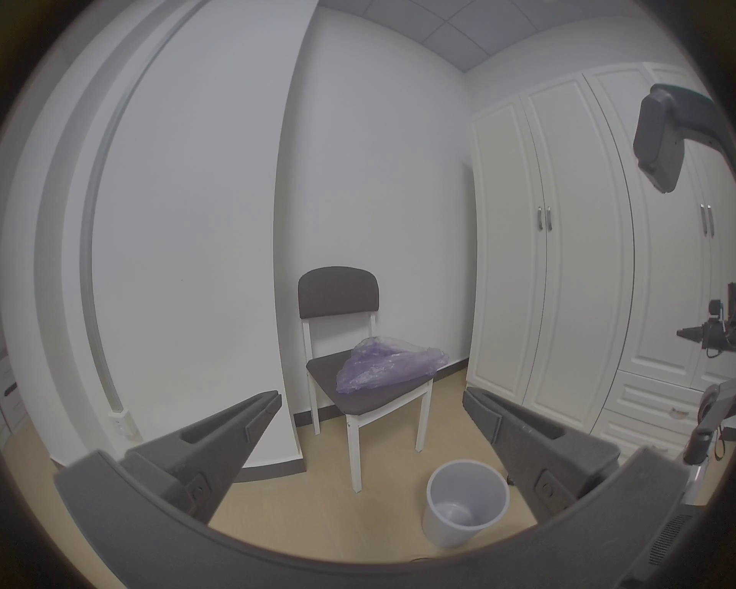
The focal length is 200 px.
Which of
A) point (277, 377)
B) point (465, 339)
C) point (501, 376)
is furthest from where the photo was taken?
point (465, 339)

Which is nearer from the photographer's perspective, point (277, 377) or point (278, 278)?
point (277, 377)

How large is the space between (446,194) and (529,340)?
1001 millimetres

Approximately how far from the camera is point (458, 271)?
1291 mm

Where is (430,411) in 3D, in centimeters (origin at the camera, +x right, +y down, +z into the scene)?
(36.3, 66.2, 100.8)

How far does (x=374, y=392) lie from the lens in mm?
547

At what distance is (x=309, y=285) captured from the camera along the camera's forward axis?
0.759 metres

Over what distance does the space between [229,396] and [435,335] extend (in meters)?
1.166

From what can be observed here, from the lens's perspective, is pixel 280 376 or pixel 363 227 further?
pixel 363 227

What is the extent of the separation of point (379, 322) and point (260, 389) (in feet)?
2.162

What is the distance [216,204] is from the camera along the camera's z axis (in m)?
0.430

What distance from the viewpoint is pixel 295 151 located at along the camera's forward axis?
2.424ft

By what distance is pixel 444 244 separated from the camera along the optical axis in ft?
3.940

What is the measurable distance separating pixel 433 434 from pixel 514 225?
3.677 ft

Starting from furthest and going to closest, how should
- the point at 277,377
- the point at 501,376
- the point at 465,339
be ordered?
the point at 465,339
the point at 501,376
the point at 277,377

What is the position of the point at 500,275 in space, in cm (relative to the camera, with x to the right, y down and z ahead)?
(70.8, -11.1, 93.1)

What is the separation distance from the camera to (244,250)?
485mm

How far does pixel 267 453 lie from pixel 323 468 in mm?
247

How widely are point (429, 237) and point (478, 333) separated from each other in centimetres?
64.4

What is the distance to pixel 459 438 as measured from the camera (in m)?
0.785

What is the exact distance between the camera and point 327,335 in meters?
0.919

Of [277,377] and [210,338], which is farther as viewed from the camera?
[277,377]

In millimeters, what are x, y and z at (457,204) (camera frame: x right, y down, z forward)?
(625, -637, 1227)
